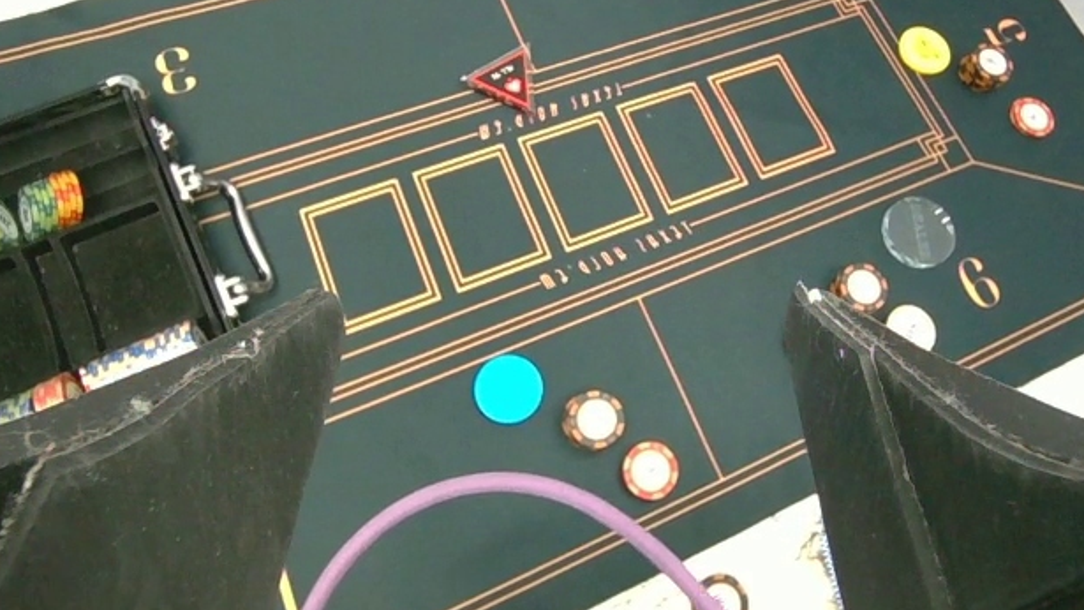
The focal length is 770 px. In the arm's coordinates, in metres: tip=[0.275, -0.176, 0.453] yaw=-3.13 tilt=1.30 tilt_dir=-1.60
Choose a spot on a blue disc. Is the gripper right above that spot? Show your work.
Blue disc: at (506, 385)
Spot straight below the gripper: (507, 483)
Offset right in the picture ≈ -0.003 m
Offset up in the picture ≈ 0.070 m
Picture right, in the arm's axes = (cos(yaw), sin(yaw)) = (cos(-3.13), sin(-3.13)) = (-1.000, -0.012)
Picture up, in the arm's axes = (-sin(yaw), cos(yaw)) = (0.012, -1.000)
Move = offset right · picture right + offset up · picture up = -0.003 · (-1.000, -0.012) + 0.070 · (0.012, -1.000) = (0.004, -0.070) m
Target = tip + move = (0.275, -0.176) + (0.004, -0.070) = (0.279, -0.246) m
Distance to move = √(0.004² + (-0.070)²) = 0.070 m
Lined up (within 0.02 m)? 0.070 ≥ 0.02, so no
